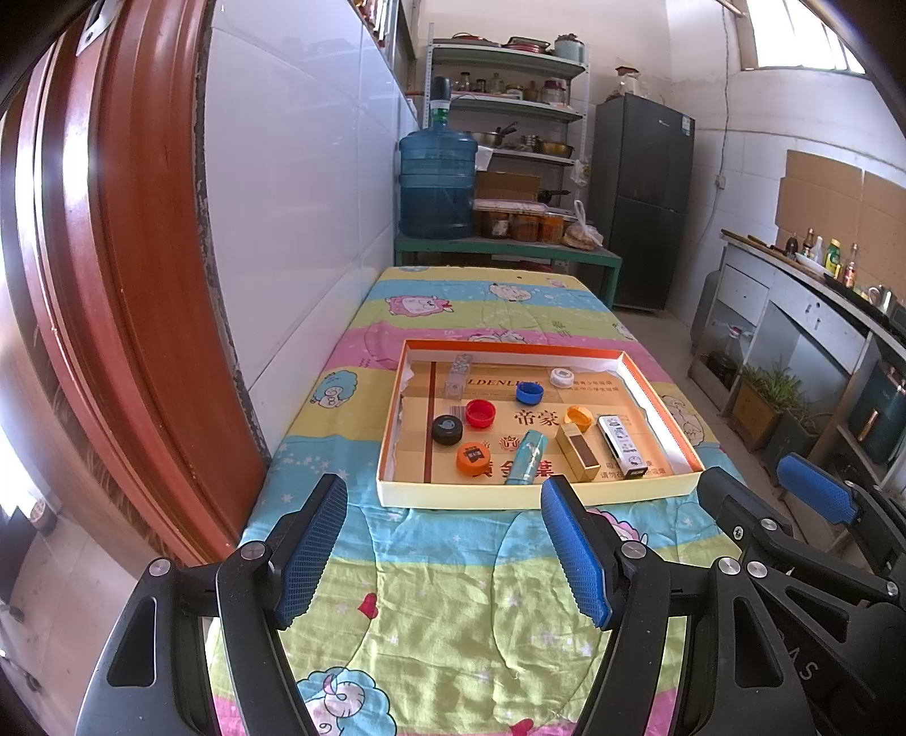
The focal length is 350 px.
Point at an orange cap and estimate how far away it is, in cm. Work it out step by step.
Position in the image: (473, 457)
Edges: (456, 458), (490, 461)
Apparent size = sqrt((490 - 456)^2 + (461 - 458)^2) = 34 px
Real size: about 3.0 cm
Distance = focal length * real size / apparent size = 350 * 3.0 / 34 = 30.9 cm
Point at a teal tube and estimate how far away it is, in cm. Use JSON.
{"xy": [525, 456], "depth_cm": 30.2}
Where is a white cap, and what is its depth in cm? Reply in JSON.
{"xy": [560, 377], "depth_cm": 41.3}
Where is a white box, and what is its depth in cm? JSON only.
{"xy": [623, 448], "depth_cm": 31.2}
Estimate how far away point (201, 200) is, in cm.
16.5
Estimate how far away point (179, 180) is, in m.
0.14
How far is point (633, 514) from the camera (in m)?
0.26
